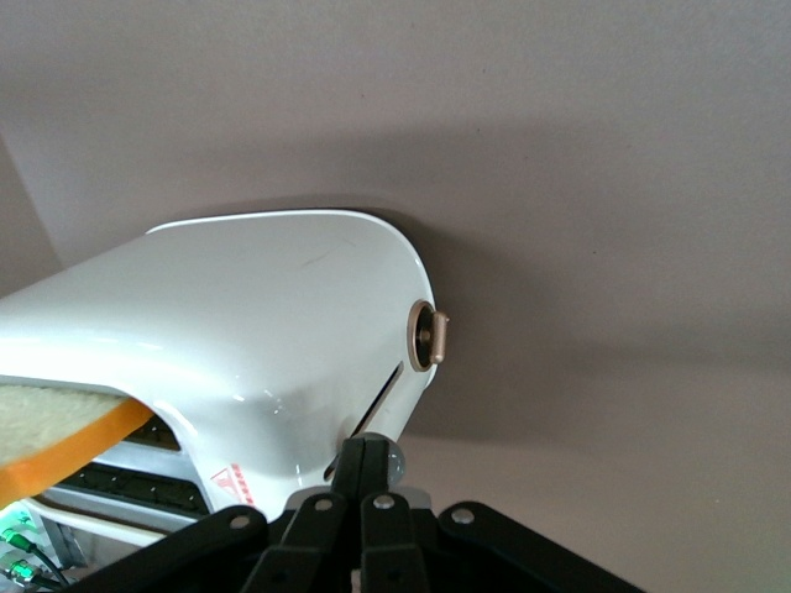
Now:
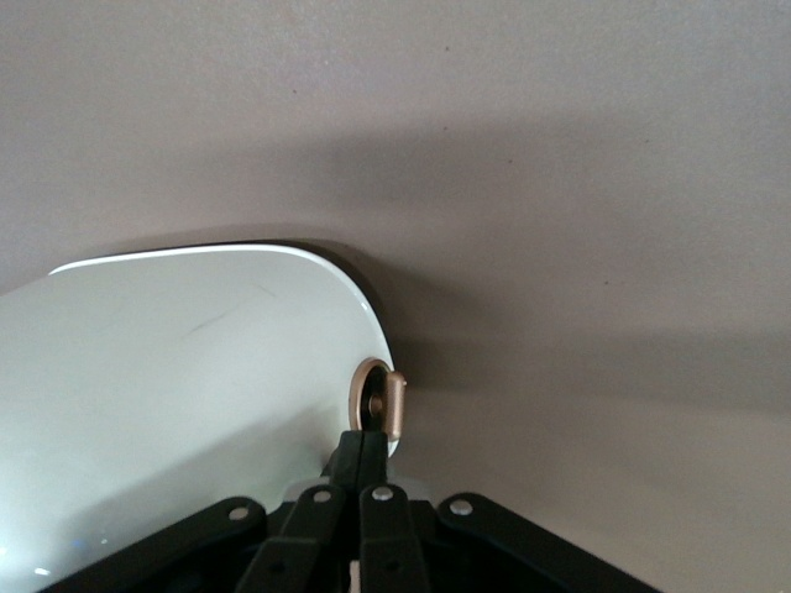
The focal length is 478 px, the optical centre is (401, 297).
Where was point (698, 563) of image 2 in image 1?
[656, 477]
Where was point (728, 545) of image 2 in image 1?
[679, 461]
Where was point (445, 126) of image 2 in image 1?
[478, 128]
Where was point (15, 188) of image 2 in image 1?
[118, 161]
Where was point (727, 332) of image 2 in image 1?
[682, 292]
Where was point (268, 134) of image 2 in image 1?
[338, 127]
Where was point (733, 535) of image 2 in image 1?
[683, 453]
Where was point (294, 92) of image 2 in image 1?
[362, 96]
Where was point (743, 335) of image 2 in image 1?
[693, 294]
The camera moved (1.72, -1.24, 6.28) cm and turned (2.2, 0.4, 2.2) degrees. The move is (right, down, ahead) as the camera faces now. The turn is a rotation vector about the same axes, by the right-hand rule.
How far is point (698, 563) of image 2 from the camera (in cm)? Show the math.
Same point in image 1: (656, 477)
Lens distortion: small
Without the rotation = (656, 477) rotated by (-2.2, -0.4, -2.2) degrees = (663, 487)
Disparity in y = 487 − 563 = -76 px
Pixels from centre = 487 − 297 = 190 px
Depth = (focal length × move down − pixels from centre × move ahead) ÷ disparity = (478 × (-1.24) − 190 × 6.28) ÷ (-76) = (-592.72 − 1193.2) ÷ (-76) = -1785.92 ÷ (-76) = 23.5 cm
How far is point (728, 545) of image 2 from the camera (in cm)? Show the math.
Same point in image 1: (679, 461)
Lens distortion: small
Without the rotation = (679, 461) rotated by (-2.2, -0.4, -2.2) degrees = (685, 470)
Disparity in y = 470 − 545 = -75 px
Pixels from centre = 470 − 297 = 173 px
Depth = (focal length × move down − pixels from centre × move ahead) ÷ disparity = (478 × (-1.24) − 173 × 6.28) ÷ (-75) = (-592.72 − 1086.44) ÷ (-75) = -1679.16 ÷ (-75) = 22.4 cm
